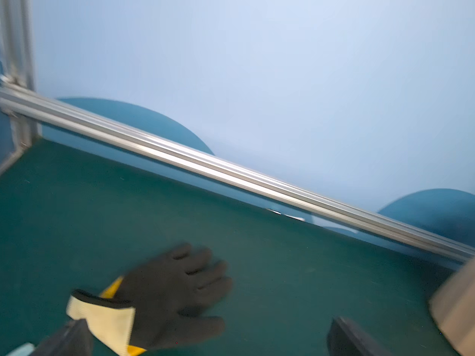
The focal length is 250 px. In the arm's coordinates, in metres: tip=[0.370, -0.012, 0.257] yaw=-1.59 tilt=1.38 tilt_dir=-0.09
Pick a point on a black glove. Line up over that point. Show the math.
Black glove: pixel (142, 316)
Going straight down, the gripper lands: below the image
Error right in the image: about -0.008 m
Error up in the image: about 0.096 m
Image right, in the arm's axes = (cos(yaw), sin(yaw)) = (cos(-1.59), sin(-1.59)) = (-0.019, -1.000)
Image up, in the arm's axes = (-sin(yaw), cos(yaw)) = (1.000, -0.019)
Move = error right * image right + error up * image up = -0.008 * (-0.019, -1.000) + 0.096 * (1.000, -0.019) = (0.096, 0.006) m
New position = tip + move = (0.370, -0.012) + (0.096, 0.006) = (0.466, -0.006) m
Length of the move = sqrt(0.096^2 + 0.006^2) = 0.096 m
Lined up before moving (within 0.02 m)? 0.096 >= 0.02, so no
